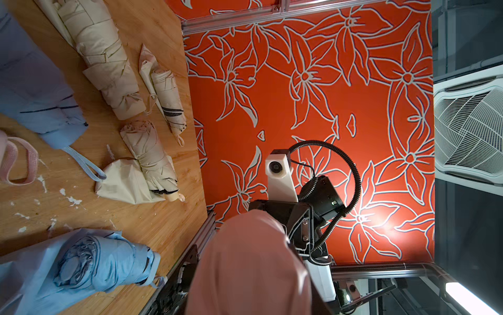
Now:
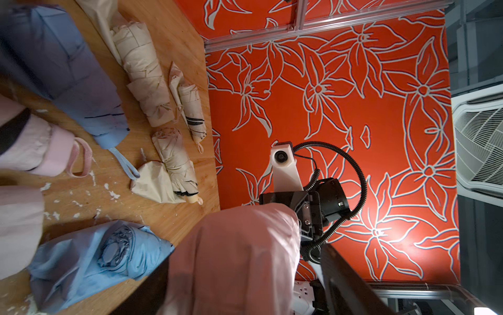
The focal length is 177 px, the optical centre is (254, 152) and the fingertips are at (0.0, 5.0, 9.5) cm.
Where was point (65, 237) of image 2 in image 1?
[4, 259]
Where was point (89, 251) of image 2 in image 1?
[40, 272]
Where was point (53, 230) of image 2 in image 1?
out of view
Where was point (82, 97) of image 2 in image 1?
[13, 87]
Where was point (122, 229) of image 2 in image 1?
[84, 240]
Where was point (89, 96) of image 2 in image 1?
[24, 85]
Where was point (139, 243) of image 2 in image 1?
[105, 254]
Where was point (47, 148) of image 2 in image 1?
out of view
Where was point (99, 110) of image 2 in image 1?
[41, 103]
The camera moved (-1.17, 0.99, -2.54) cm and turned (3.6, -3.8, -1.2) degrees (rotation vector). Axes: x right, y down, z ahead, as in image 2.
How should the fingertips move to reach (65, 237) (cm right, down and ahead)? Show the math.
Same point in image 1: (4, 259)
Lens distortion: small
With the camera's turn undone = (4, 259) rotated by (-3.6, 3.8, 1.2) degrees = (26, 260)
Shift in x = 26 - 65 = -39 px
Pixels from centre = 26 - 254 = -228 px
Depth = (focal length · move right - pixels from centre · move ahead) / shift = (177 · (-1.17) - (-228) · (-2.54)) / (-39) = (-207.09 - 579.12) / (-39) = -786.21 / (-39) = 20.2 cm
Right of the camera ≈ -21.7 cm
Down from the camera ≈ 9.1 cm
Offset = (right, down, depth) - fingertips = (-21.7, 9.1, 20.2) - (0.0, 5.0, 9.5) = (-21.7, 4.1, 10.7) cm
Between the fingers? no
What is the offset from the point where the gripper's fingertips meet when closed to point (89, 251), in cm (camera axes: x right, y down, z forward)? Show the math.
Same point in image 1: (40, 272)
Lens distortion: small
With the camera's turn undone = (40, 272) rotated by (-3.6, 3.8, 1.2) degrees = (56, 275)
Shift in x = 56 - 89 = -33 px
Pixels from centre = 56 - 254 = -198 px
Depth = (focal length · move right - pixels from centre · move ahead) / shift = (177 · (-1.17) - (-198) · (-2.54)) / (-33) = (-207.09 - 502.92) / (-33) = -710.01 / (-33) = 21.5 cm
Right of the camera ≈ -20.1 cm
Down from the camera ≈ 11.3 cm
Offset = (right, down, depth) - fingertips = (-20.1, 11.3, 21.5) - (0.0, 5.0, 9.5) = (-20.1, 6.3, 12.0) cm
Between the fingers? no
